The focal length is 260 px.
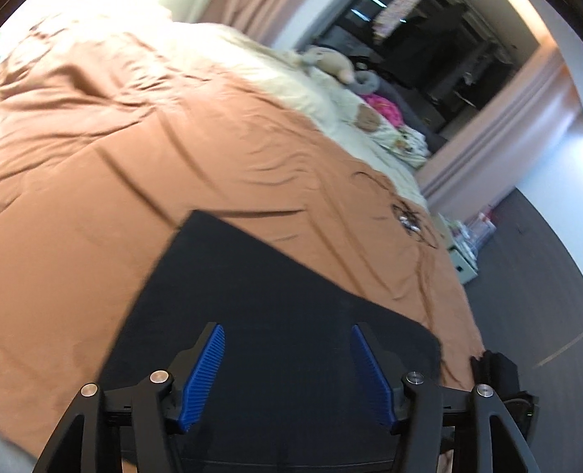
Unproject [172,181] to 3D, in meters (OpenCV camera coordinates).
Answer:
(-0.174, -0.083, 0.340)

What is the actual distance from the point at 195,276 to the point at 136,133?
0.31 m

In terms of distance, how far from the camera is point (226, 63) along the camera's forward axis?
76.2 centimetres

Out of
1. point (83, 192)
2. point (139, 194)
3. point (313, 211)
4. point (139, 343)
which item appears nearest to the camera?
point (139, 343)

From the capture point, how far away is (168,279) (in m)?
0.23

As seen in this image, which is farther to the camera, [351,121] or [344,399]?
[351,121]

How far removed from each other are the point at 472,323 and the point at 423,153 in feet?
4.20

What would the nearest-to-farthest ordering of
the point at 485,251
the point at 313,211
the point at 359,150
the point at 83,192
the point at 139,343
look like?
the point at 139,343
the point at 83,192
the point at 313,211
the point at 359,150
the point at 485,251

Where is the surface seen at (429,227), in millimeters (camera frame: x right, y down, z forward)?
(568, -47, 940)

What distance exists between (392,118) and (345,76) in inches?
17.55

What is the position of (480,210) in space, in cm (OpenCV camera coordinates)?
(143.5, -23.6, 155.3)

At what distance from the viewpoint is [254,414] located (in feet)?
0.63

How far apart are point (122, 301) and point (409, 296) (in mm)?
544

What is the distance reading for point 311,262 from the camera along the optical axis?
40.7 cm

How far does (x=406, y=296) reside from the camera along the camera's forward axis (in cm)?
51.7

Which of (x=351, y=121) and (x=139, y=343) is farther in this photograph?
(x=351, y=121)

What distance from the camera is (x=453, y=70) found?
133.7cm

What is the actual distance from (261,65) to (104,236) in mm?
956

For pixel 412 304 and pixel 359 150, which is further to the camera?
pixel 359 150

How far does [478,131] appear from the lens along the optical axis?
4.058 ft

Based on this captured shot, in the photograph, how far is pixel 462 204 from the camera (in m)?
1.56

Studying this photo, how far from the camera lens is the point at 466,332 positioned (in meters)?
0.61

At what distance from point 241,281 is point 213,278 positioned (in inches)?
1.31
